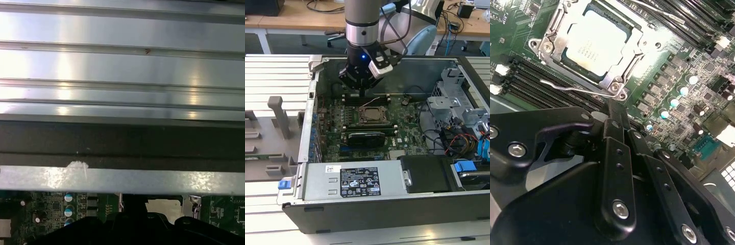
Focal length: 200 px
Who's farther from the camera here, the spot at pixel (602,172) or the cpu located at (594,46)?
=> The cpu located at (594,46).
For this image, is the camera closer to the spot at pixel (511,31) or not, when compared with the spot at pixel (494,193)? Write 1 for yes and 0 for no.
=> 0
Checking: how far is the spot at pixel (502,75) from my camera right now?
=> 17.2 cm.
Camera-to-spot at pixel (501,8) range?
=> 16.1 cm.
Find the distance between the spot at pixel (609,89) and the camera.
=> 19.4 cm.
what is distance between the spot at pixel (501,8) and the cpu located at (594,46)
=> 8.4 cm.
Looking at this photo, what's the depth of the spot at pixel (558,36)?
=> 16.8 cm.
